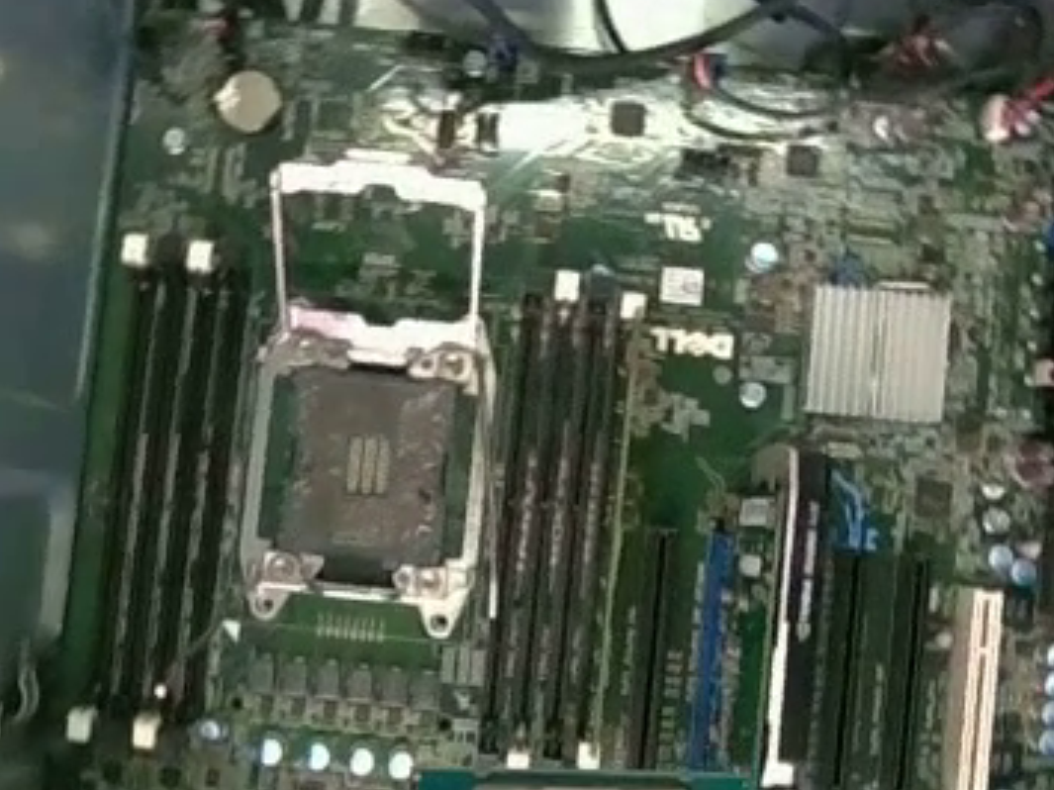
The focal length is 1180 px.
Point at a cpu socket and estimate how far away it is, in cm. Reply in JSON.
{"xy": [366, 479], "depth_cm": 37.6}
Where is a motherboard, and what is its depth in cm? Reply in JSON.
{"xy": [550, 420], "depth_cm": 37.5}
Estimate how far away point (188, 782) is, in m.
0.373
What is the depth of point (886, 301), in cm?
37.6
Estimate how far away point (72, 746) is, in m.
0.373
